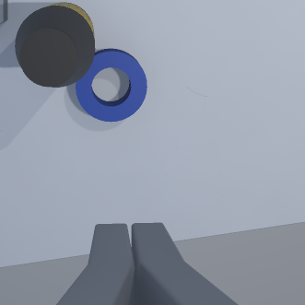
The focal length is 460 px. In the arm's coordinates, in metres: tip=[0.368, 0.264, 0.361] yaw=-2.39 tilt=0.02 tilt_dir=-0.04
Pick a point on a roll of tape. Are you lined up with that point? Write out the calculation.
Roll of tape: pixel (121, 104)
Going straight down, the gripper lands at: (102, 71)
Offset right in the picture ~ 0.015 m
Offset up in the picture ~ -0.025 m
Picture right, in the arm's axes = (cos(yaw), sin(yaw)) = (cos(-2.39), sin(-2.39)) = (-0.731, -0.683)
Picture up, in the arm's axes = (-sin(yaw), cos(yaw)) = (0.683, -0.731)
Move = offset right * picture right + offset up * picture up = 0.015 * (-0.731, -0.683) + (-0.025) * (0.683, -0.731) = (-0.028, 0.008) m
Goal = tip + move = (0.368, 0.264) + (-0.028, 0.008) = (0.340, 0.272) m
Distance to move = sqrt((-0.028)**2 + 0.008**2) = 0.029 m
Lined up (within 0.02 m)? 0.029 >= 0.02, so no
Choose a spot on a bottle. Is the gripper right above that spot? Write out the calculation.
Bottle: pixel (55, 46)
Going straight down, the gripper lands at: (102, 71)
Offset right in the picture ~ -0.026 m
Offset up in the picture ~ 0.038 m
Picture right, in the arm's axes = (cos(yaw), sin(yaw)) = (cos(-2.39), sin(-2.39)) = (-0.731, -0.683)
Picture up, in the arm's axes = (-sin(yaw), cos(yaw)) = (0.683, -0.731)
Move = offset right * picture right + offset up * picture up = -0.026 * (-0.731, -0.683) + 0.038 * (0.683, -0.731) = (0.045, -0.010) m
Goal = tip + move = (0.368, 0.264) + (0.045, -0.010) = (0.413, 0.254) m
Distance to move = sqrt(0.045**2 + (-0.010)**2) = 0.046 m
Lined up (within 0.02 m)? 0.046 >= 0.02, so no
